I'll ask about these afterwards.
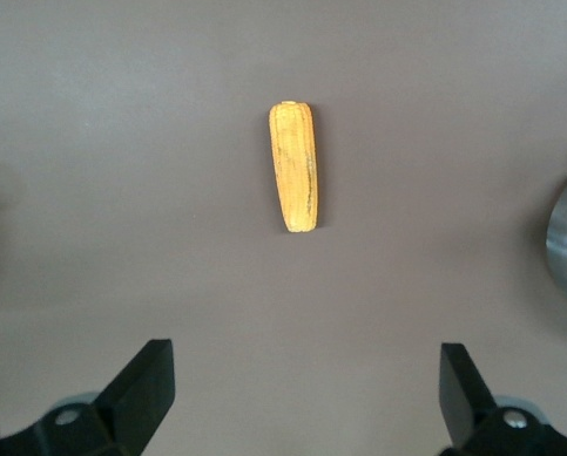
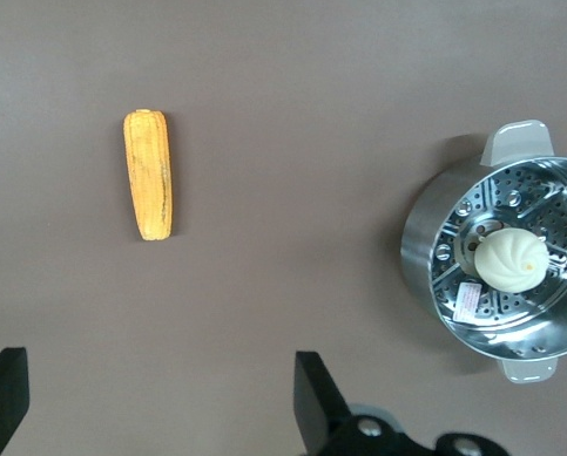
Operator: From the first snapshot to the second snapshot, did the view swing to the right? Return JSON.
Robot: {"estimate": "yes"}
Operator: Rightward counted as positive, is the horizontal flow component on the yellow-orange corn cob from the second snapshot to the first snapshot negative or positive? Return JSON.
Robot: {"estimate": "positive"}
